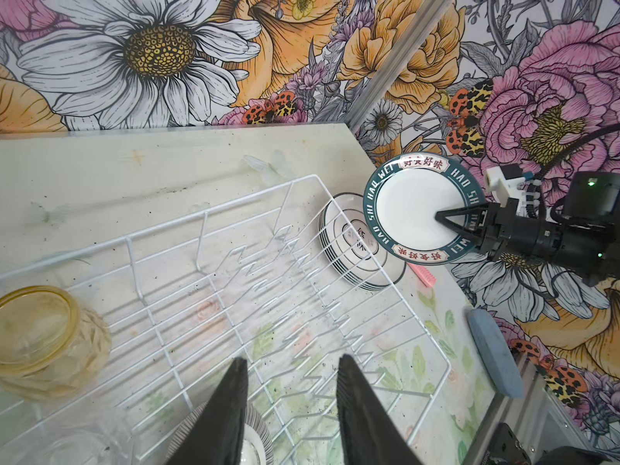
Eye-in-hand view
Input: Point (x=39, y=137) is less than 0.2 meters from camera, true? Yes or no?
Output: No.
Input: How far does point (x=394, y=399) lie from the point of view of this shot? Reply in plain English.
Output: About 0.440 meters.
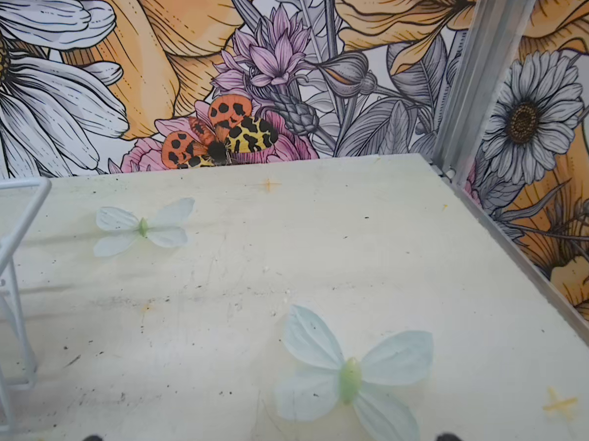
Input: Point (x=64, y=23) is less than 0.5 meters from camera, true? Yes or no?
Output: Yes.
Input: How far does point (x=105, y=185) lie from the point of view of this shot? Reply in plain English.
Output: About 0.385 meters.
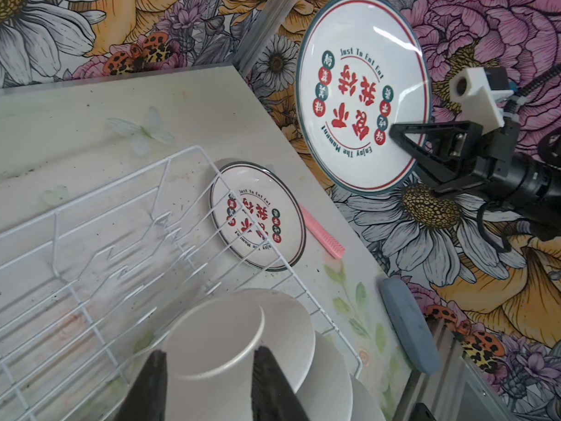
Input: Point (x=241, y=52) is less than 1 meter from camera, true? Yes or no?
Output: Yes.
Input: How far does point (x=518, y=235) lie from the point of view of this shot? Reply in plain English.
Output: About 0.653 meters.
